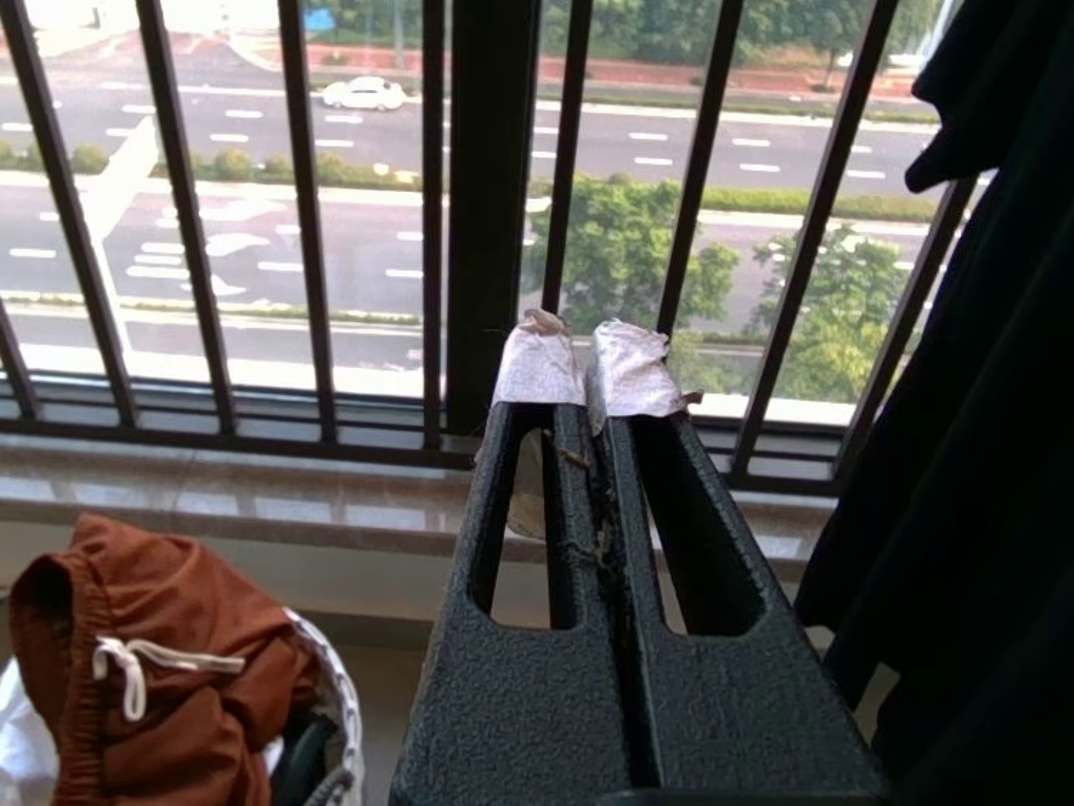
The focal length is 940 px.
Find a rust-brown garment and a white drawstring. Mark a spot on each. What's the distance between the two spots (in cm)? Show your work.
Rust-brown garment: at (163, 782), depth ~ 76.9 cm
White drawstring: at (176, 660), depth ~ 80.8 cm
Difference across the image ~ 8.9 cm
Depth difference = 80.8 - 76.9 = 3.9 cm
Straight-line distance = sqrt(difference across the image**2 + depth difference**2) = sqrt(8.9**2 + 3.9**2) = 9.7 cm
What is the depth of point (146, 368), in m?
1.172
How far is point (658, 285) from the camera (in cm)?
102.9
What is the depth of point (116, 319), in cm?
110.5
